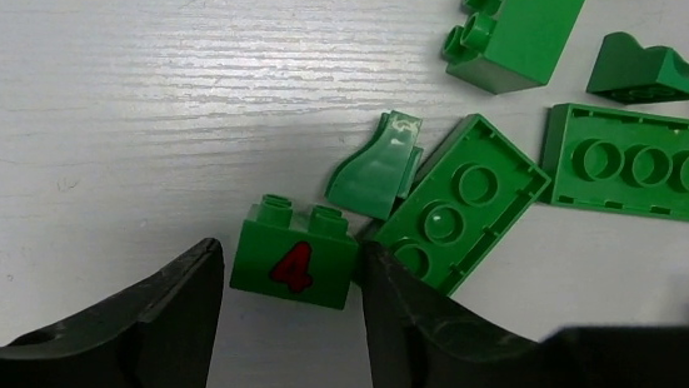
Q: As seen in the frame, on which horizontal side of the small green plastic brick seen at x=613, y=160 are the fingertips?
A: left
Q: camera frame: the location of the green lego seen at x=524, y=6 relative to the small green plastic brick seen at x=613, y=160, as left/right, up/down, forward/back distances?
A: left 4.0 centimeters; up 3.8 centimeters; back 2.7 centimeters
